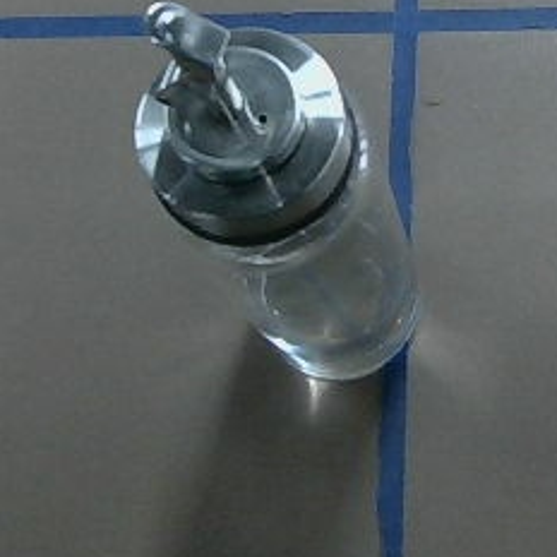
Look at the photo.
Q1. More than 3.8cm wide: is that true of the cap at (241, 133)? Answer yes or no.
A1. Yes.

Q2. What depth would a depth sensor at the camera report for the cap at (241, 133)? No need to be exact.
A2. 26cm.

